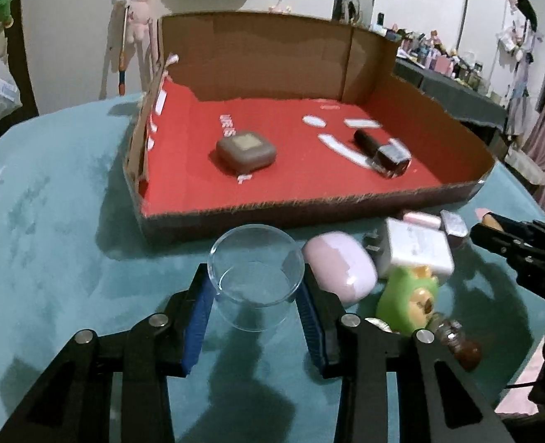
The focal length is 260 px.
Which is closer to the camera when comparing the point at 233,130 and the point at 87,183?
the point at 87,183

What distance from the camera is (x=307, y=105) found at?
0.363m

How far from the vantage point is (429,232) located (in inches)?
7.01

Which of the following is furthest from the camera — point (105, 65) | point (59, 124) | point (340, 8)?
point (340, 8)

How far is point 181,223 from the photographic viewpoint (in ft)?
0.485

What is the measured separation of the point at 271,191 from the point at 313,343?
0.151 m

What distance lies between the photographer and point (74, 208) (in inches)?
6.90

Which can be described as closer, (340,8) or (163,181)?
(163,181)

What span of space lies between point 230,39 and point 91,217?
283 millimetres

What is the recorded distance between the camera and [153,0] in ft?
2.569

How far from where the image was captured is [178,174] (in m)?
0.197

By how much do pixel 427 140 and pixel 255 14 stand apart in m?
0.295

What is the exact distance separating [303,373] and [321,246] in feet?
0.256

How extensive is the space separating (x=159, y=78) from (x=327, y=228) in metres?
0.234

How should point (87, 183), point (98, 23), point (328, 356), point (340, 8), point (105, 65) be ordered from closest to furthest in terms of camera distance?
point (328, 356)
point (87, 183)
point (98, 23)
point (105, 65)
point (340, 8)

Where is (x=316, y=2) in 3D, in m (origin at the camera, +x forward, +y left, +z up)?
(1.034, -0.280, 1.215)

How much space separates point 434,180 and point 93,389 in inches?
13.71

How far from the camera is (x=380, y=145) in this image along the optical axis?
27.0cm

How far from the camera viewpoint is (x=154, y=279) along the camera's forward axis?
149 mm

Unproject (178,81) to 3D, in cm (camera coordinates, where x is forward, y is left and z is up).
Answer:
(30.4, 12.9, 19.5)

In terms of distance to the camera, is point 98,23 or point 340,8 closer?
point 98,23

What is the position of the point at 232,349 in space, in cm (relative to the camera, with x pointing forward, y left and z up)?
(12.8, 2.1, -7.1)

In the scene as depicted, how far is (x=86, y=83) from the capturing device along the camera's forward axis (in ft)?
3.137
